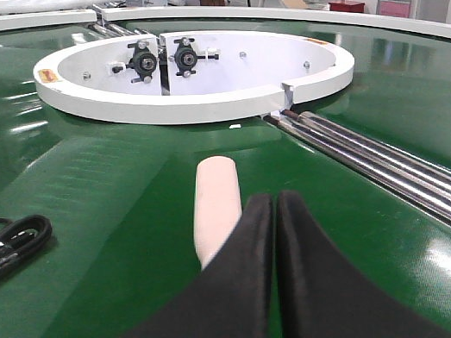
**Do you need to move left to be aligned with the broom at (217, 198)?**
Yes.

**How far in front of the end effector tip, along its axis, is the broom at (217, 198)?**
21.3 centimeters.

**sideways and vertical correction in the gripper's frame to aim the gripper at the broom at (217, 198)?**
4.3 centimeters left, then 12.6 centimeters down.

